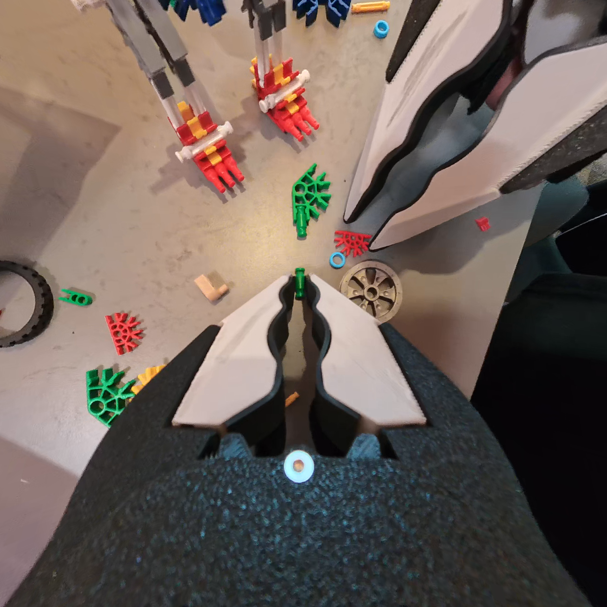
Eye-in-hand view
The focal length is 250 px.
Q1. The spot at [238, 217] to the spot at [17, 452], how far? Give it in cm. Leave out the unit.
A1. 17.1

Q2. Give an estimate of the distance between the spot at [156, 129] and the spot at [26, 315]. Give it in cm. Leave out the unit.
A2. 12.6

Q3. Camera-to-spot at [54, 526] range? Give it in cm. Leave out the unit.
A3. 13.3

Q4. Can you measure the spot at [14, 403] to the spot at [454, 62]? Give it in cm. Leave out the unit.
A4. 25.7

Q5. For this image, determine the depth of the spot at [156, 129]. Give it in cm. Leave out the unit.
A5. 15.0

